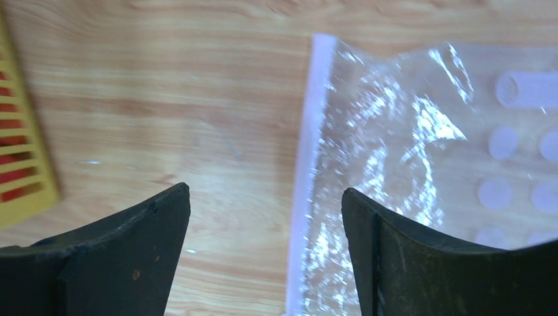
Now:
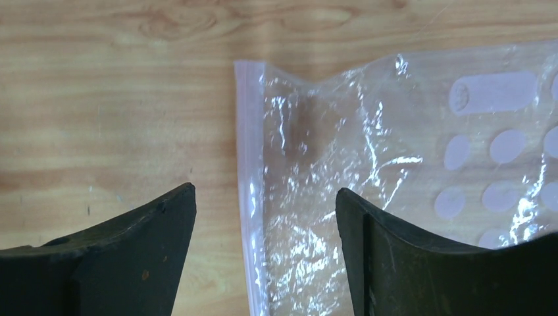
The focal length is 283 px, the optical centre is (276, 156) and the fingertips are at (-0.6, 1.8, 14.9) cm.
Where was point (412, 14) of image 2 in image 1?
[493, 11]
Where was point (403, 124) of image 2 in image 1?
[449, 108]
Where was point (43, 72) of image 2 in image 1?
[195, 31]
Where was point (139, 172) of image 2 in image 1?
[242, 115]
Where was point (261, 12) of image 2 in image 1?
[361, 0]
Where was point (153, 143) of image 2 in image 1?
[258, 93]
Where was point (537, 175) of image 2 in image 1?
out of view
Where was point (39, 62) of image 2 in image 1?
[194, 24]
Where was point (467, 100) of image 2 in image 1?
[515, 94]
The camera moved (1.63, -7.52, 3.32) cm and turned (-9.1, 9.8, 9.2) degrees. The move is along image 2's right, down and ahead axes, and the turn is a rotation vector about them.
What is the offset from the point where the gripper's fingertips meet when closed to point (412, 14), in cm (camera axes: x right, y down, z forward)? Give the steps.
Match in image 1: (493, 11)
Lens distortion: small
Without the rotation = (493, 11) rotated by (9.1, -9.8, -9.2) degrees = (414, -62)
Disparity in y = -62 - 14 = -76 px
Pixels from centre = -62 - 156 = -218 px
Depth = (focal length * move down - pixels from centre * move ahead) / disparity = (283 * (-7.52) - (-218) * 3.32) / (-76) = (-2128.16 - (-723.76)) / (-76) = -1404.4 / (-76) = 18.5 cm
Right of the camera ~ 9.1 cm
Down from the camera ~ -9.4 cm
From the fingertips = (right, down, depth) - fingertips = (9.1, -9.4, 18.5) - (-0.6, 1.8, 14.9) = (9.7, -11.2, 3.6) cm
Between the fingers? no
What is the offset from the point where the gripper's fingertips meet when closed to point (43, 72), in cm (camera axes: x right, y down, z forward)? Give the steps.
Match in image 1: (195, 31)
Lens distortion: small
Without the rotation = (195, 31) rotated by (9.1, -9.8, -9.2) degrees = (102, -18)
Disparity in y = -18 - 72 = -90 px
Pixels from centre = -18 - 156 = -174 px
Depth = (focal length * move down - pixels from centre * move ahead) / disparity = (283 * (-7.52) - (-174) * 3.32) / (-90) = (-2128.16 - (-577.68)) / (-90) = -1550.48 / (-90) = 17.2 cm
Right of the camera ~ -14.4 cm
Down from the camera ~ -5.2 cm
From the fingertips = (right, down, depth) - fingertips = (-14.4, -5.2, 17.2) - (-0.6, 1.8, 14.9) = (-13.8, -7.0, 2.3) cm
Between the fingers? no
